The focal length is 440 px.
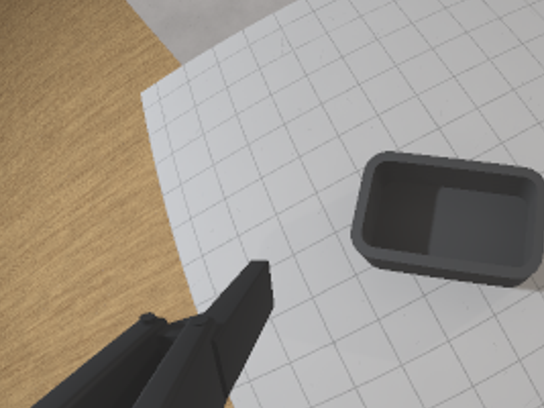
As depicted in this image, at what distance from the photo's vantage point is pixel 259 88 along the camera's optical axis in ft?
1.317

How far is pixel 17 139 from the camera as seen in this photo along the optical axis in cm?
167.3

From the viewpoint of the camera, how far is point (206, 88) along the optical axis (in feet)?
1.403

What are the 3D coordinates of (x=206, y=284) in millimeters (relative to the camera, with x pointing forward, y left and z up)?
(356, 55, -66)

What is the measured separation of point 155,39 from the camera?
4.919 ft

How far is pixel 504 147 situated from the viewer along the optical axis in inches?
11.64

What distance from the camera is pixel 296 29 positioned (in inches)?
16.18

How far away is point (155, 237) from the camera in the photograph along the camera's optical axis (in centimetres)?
119.8

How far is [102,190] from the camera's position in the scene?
1343 mm

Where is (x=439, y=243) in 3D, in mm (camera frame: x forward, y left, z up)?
(291, -117, -29)
